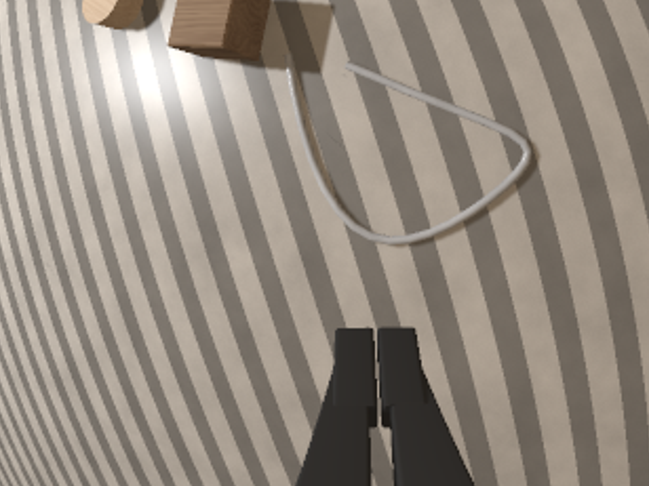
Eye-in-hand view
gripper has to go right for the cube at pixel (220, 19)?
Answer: Nope.
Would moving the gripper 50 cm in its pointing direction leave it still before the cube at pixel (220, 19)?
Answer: Nope.
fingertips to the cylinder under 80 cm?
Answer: Yep.
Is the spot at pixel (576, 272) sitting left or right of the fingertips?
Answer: From what I can see, right.
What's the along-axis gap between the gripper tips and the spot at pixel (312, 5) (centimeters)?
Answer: The spot at pixel (312, 5) is 26.9 cm ahead.
